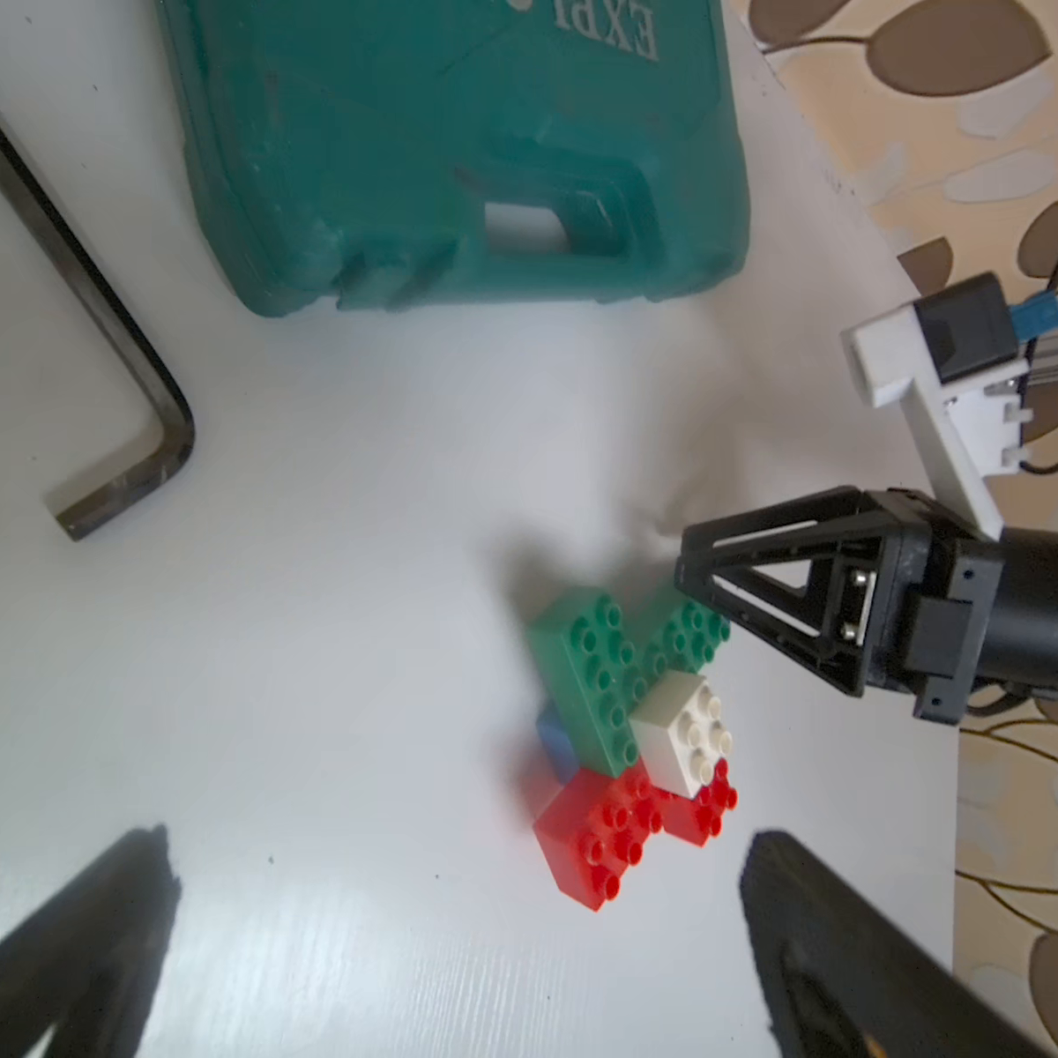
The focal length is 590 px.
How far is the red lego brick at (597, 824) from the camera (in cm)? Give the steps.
True span ≈ 3.9 cm
Edge pixels: (557, 797), (642, 855)
Span in the image = √((642 − 557)² + (855 − 797)²) = 103 px
Depth = focal length × true span / span in the image = 590 × 3.9 / 103 = 22.3 cm
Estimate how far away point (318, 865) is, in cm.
19.5
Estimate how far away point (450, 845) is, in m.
0.227
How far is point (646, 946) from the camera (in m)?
0.295
